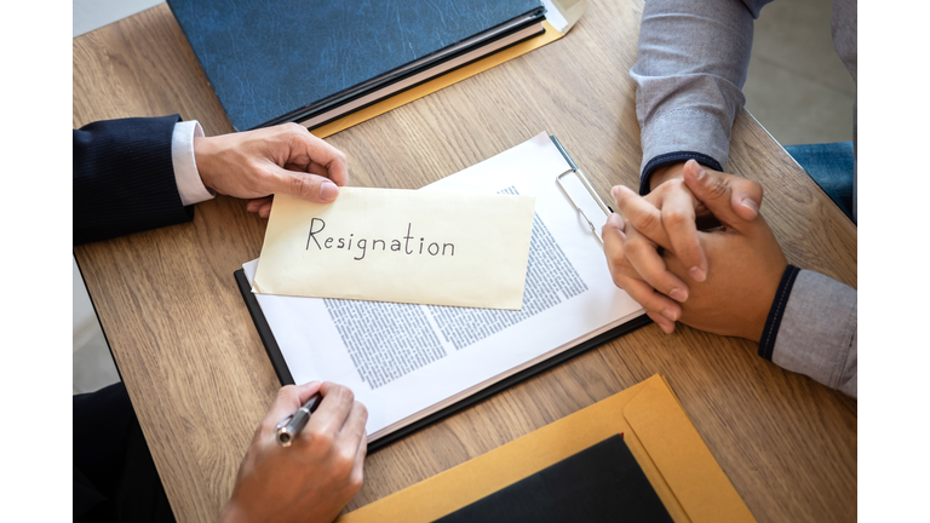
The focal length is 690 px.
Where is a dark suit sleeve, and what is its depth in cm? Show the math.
Location: (125, 178)
Edges: (107, 239), (141, 119)
Size in pixels = √((141 − 107)² + (239 − 119)²) = 125 px
True size ≈ 12.0 cm
Depth = focal length × true size / size in pixels = 690 × 12.0 / 125 = 66.2 cm
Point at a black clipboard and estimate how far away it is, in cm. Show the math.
Location: (466, 402)
Edges: (274, 366), (648, 319)
Size in pixels = √((648 − 274)² + (366 − 319)²) = 377 px
True size ≈ 32.8 cm
Depth = focal length × true size / size in pixels = 690 × 32.8 / 377 = 60.0 cm
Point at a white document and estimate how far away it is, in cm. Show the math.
Location: (461, 337)
Edges: (294, 380), (596, 242)
Size in pixels = √((596 − 294)² + (380 − 242)²) = 332 px
True size ≈ 28.8 cm
Depth = focal length × true size / size in pixels = 690 × 28.8 / 332 = 59.9 cm
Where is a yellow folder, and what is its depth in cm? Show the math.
Location: (438, 82)
Edges: (315, 133), (579, 15)
Size in pixels = √((579 − 315)² + (133 − 15)²) = 289 px
True size ≈ 30.4 cm
Depth = focal length × true size / size in pixels = 690 × 30.4 / 289 = 72.6 cm
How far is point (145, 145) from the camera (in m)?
0.669
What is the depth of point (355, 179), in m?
0.685
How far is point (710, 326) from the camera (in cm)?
58.4
